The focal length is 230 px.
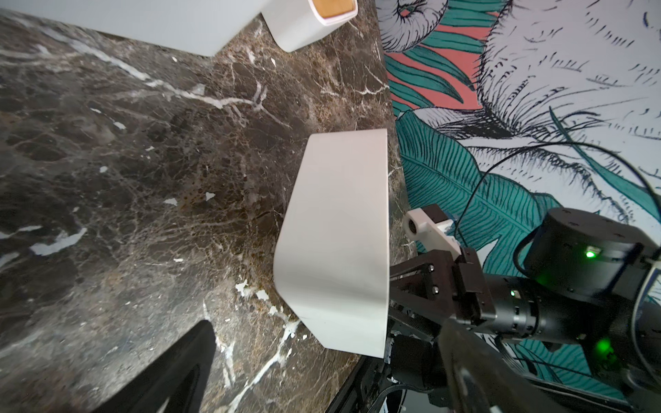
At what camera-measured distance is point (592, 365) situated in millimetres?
193

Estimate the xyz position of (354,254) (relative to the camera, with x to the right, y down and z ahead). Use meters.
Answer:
(0.013, 0.023, 0.105)

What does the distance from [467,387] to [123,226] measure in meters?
0.20

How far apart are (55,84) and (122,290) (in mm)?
117

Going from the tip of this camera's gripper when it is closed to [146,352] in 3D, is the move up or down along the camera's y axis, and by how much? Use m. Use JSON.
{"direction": "down", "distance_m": 0.042}

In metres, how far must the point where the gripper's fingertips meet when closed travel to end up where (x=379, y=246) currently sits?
0.04

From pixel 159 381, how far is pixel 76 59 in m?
0.18

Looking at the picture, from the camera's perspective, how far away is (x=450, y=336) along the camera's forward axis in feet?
0.29

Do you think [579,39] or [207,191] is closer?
[207,191]

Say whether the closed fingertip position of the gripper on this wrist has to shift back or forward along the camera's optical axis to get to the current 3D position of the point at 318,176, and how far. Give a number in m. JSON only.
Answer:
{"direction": "forward", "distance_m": 0.038}

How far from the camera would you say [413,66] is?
570 millimetres

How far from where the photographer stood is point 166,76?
0.575 ft

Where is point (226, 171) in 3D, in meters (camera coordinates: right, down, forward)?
(-0.087, -0.024, 0.205)

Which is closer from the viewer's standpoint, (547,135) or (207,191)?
(207,191)

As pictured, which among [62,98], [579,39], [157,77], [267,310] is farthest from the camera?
[579,39]

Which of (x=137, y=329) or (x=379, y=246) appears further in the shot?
(x=137, y=329)

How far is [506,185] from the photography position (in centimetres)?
49.9

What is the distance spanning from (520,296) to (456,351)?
181 mm

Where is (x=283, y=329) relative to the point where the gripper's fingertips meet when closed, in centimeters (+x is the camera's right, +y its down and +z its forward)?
(-4.2, 7.2, 13.9)

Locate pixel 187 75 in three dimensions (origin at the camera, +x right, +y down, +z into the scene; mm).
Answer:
(-111, -94, 188)

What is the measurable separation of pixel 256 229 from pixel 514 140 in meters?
0.54

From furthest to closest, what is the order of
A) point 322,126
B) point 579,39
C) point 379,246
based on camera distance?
point 579,39, point 322,126, point 379,246

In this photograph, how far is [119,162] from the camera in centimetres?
14.9

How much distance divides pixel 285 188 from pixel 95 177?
151 mm

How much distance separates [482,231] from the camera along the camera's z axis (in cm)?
54.2

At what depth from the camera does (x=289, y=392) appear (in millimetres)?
233

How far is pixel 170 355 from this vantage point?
0.243ft
